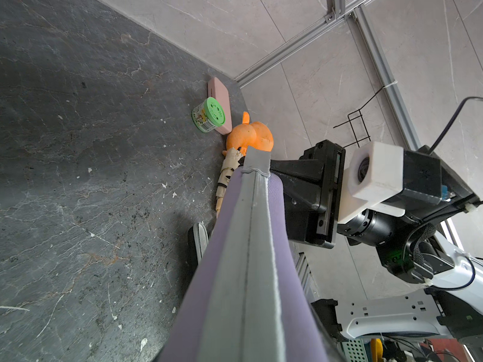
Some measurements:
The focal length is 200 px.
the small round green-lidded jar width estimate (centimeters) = 8.0
